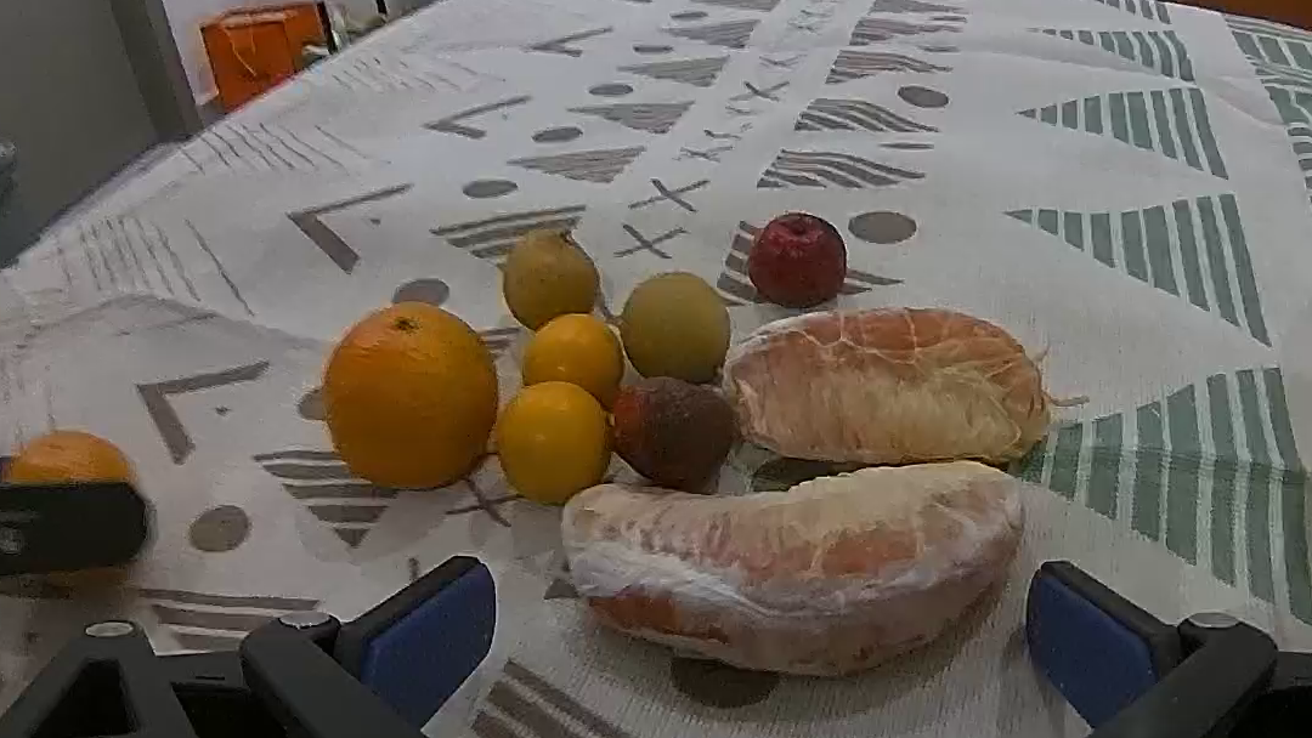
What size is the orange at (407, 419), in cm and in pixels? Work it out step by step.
True size ≈ 4.0 cm
Endpoints: (401, 486), (418, 303)
Size in pixels = sqrt((418 - 401)^2 + (486 - 303)^2) = 184 px
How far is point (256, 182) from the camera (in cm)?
32.1
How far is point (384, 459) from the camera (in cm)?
18.2
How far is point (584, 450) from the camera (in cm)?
18.0
